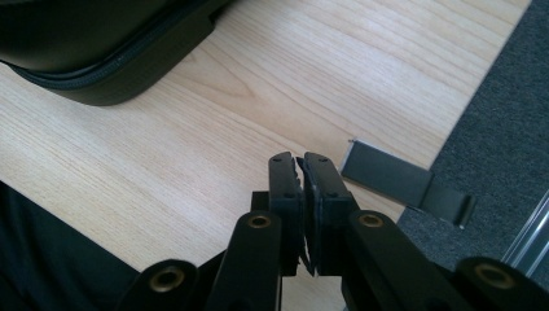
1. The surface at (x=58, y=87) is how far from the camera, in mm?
129 millimeters
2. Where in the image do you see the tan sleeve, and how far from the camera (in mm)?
no tan sleeve in this image
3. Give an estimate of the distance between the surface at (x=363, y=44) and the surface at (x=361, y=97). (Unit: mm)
29 millimeters
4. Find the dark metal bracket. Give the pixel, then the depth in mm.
(x=395, y=175), 146 millimeters
